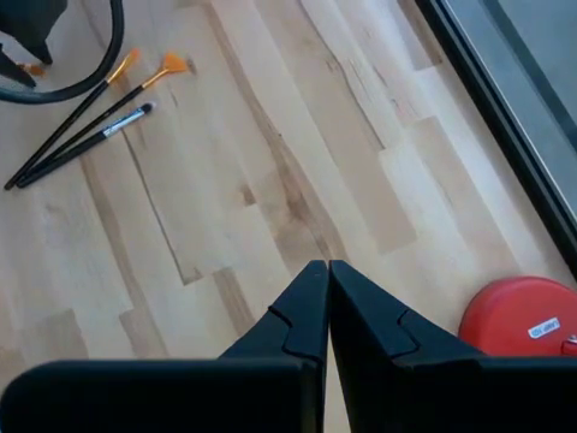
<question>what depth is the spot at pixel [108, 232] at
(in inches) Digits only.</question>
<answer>13.4</answer>
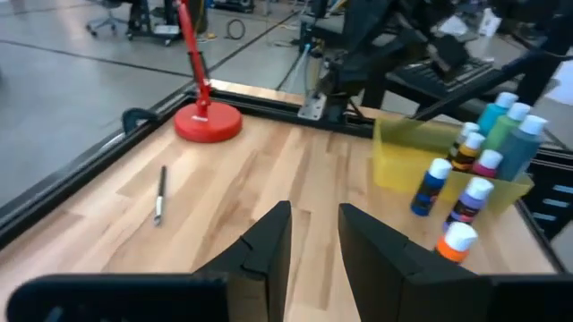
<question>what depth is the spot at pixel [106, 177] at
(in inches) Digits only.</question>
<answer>18.9</answer>
